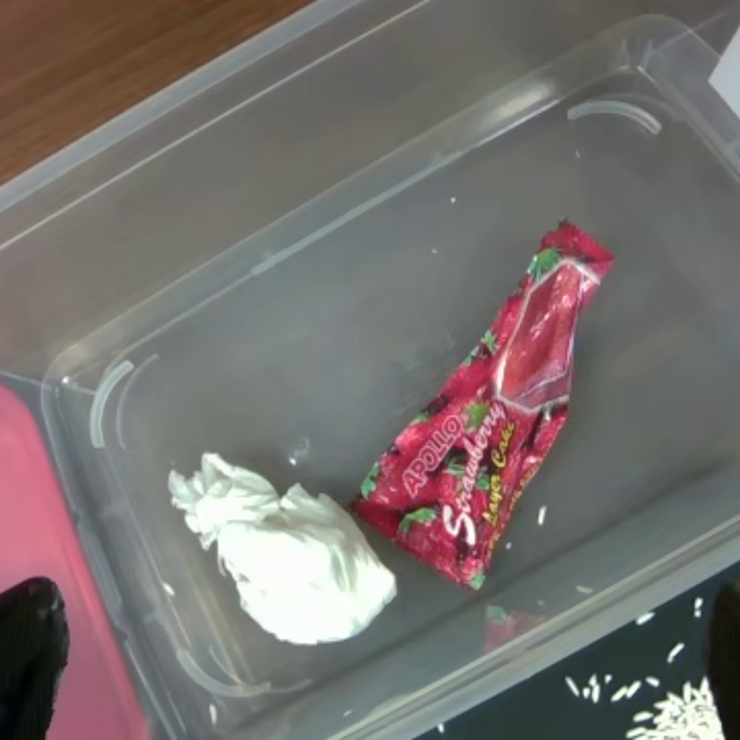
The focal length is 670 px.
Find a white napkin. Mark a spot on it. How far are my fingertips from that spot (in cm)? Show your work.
Where the fingertips would meet: at (383, 612), depth ≈ 9.5 cm
White napkin: at (315, 582), depth ≈ 21.3 cm
Ahead = object depth - fingertip depth = 21.3 - 9.5 = 11.8 cm
Right of the fingertips ≈ -2.2 cm
Down from the fingertips ≈ 3.4 cm
Straight-line distance = √(ahead² + right² + down²) = √(11.8² + (-2.2)² + 3.4²) = 12.5 cm
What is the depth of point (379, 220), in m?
0.284
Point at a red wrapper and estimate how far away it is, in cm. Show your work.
Pixel: (453, 473)
Edge pixels: (412, 552), (579, 228)
Apparent span = √((579 - 412)² + (552 - 228)²) = 365 px
Actual span ≈ 13.4 cm
Distance = focal length · actual span / apparent span = 670 · 13.4 / 365 = 24.6 cm
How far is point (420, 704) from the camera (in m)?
0.150
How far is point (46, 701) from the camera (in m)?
0.090
